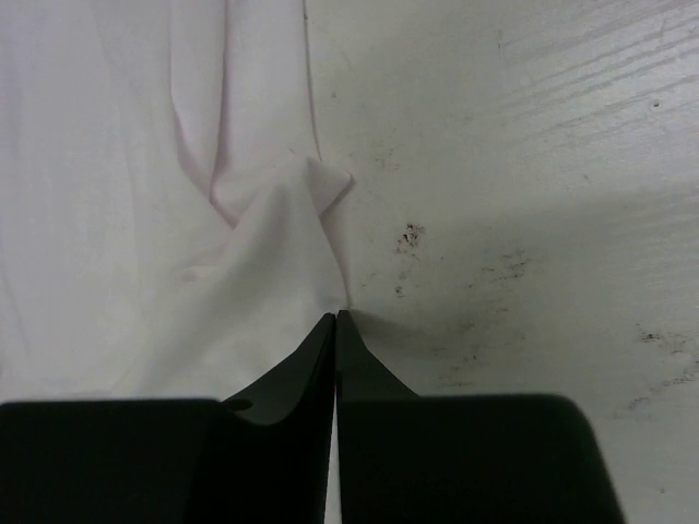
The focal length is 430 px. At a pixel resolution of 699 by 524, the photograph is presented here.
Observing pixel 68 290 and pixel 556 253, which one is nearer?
pixel 556 253

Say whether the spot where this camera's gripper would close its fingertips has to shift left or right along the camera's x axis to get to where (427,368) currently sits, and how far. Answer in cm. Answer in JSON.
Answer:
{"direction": "right", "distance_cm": 3.0}

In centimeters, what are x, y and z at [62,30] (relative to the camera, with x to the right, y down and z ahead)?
(-14.1, -11.5, 20.8)

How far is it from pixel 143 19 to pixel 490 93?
150mm

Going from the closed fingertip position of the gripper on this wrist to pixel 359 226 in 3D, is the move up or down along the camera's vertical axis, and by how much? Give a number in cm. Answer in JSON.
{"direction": "up", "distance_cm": 3.2}

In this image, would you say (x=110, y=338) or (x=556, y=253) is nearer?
(x=556, y=253)

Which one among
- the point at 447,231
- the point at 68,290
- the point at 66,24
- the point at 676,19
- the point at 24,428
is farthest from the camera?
the point at 68,290

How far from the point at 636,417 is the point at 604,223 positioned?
0.169 ft

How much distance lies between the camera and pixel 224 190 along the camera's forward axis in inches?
6.41

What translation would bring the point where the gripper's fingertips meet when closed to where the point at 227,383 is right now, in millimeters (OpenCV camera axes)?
(-46, 30, 29)

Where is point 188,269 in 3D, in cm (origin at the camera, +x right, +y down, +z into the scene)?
(-6.8, 0.1, 18.0)

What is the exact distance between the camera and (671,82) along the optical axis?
0.095 meters

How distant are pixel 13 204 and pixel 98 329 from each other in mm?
105

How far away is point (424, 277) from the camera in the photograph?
13.4cm

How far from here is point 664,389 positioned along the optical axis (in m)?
0.106

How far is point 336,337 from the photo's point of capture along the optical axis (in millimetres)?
122

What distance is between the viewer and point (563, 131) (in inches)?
4.24

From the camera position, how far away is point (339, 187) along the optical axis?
14.3cm

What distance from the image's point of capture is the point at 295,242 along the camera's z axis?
14.5cm

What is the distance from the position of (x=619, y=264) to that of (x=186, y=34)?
0.171 m

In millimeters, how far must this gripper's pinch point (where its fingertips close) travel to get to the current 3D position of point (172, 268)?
87

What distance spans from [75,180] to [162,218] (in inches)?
2.90

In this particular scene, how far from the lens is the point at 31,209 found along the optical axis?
25.5cm

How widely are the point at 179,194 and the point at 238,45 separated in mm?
64

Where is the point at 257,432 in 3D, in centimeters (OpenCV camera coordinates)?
(-1.0, 1.7, 4.4)

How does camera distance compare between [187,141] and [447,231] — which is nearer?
[447,231]

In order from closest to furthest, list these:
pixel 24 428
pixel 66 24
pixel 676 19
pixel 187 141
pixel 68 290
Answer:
1. pixel 24 428
2. pixel 676 19
3. pixel 187 141
4. pixel 66 24
5. pixel 68 290
